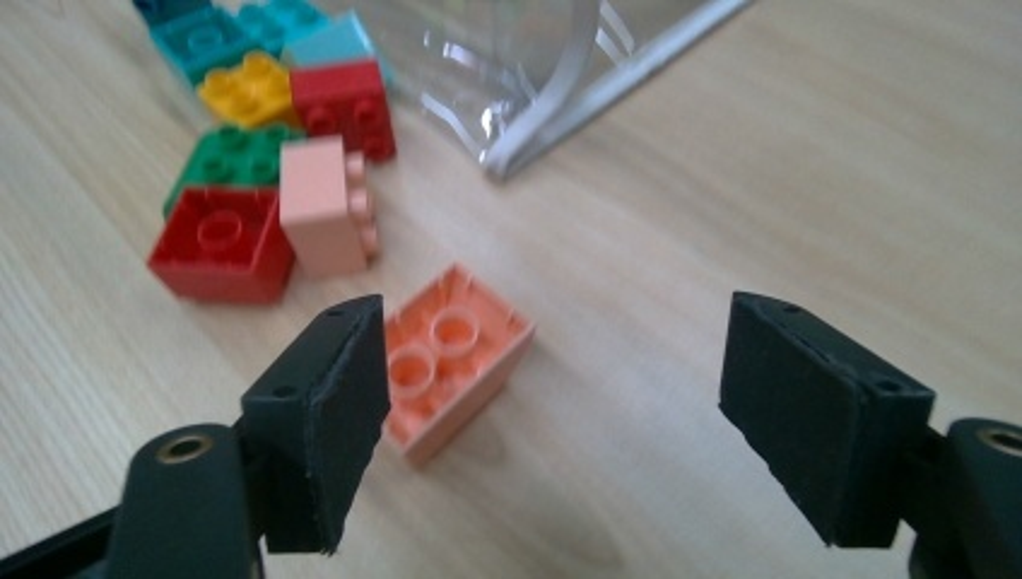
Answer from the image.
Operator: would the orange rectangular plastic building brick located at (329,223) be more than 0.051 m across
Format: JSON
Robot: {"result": false}
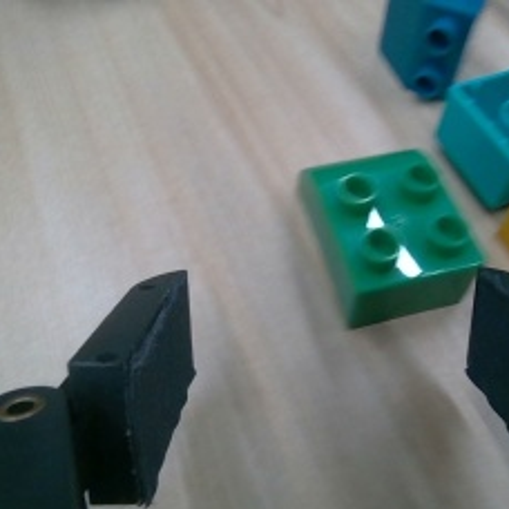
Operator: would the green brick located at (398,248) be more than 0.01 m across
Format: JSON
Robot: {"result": true}
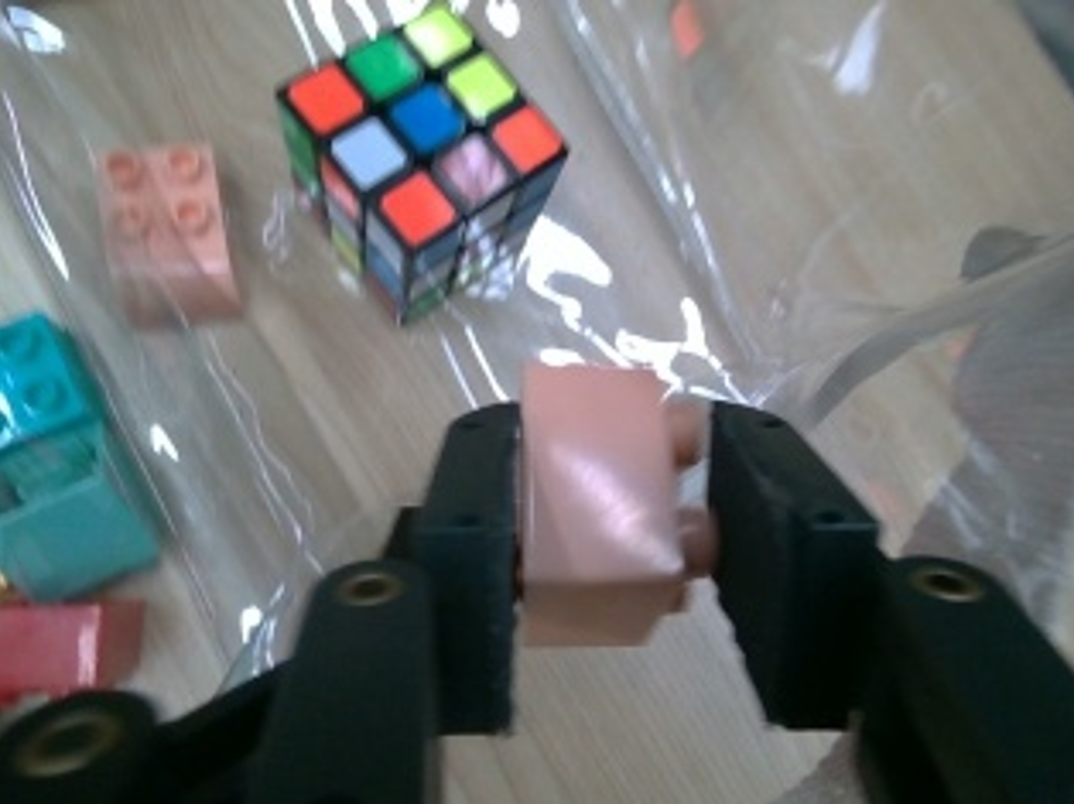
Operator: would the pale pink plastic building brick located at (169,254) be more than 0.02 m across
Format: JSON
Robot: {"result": true}
